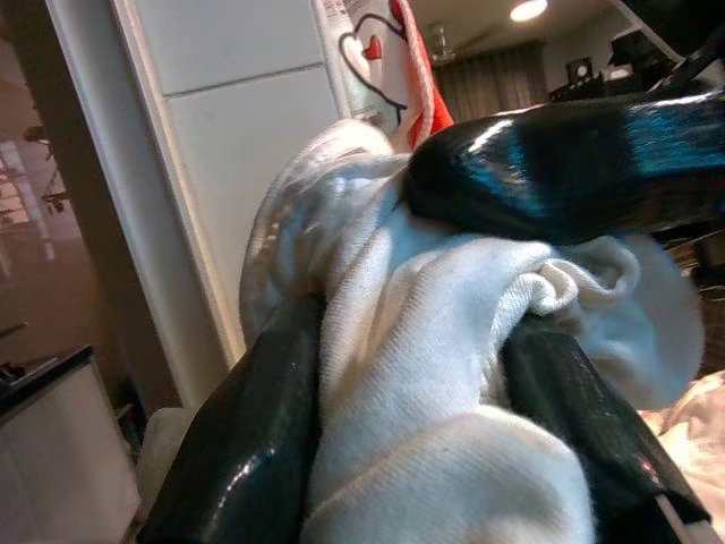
<question>What depth does the camera see the spot at pixel (257, 274) at? A rough figure will do. Say it as you would aloud.</question>
<answer>one hundred twenty-one millimetres</answer>
<question>What depth does the camera see the spot at pixel (685, 305) at? A rough figure will do. Say it as you would aloud.</question>
<answer>eighty-eight millimetres</answer>
<question>What depth does the camera see the spot at pixel (505, 290) at? A rough figure will do. Say it as you would aloud.</question>
<answer>seventy-one millimetres</answer>
<question>What depth does the camera see the spot at pixel (324, 237) at? A rough figure will do. Say it as you would aloud.</question>
<answer>ninety-eight millimetres</answer>
<question>What depth does the camera see the spot at pixel (82, 64) at? A rough figure will do. Say it as you would aloud.</question>
<answer>three hundred twenty-one millimetres</answer>
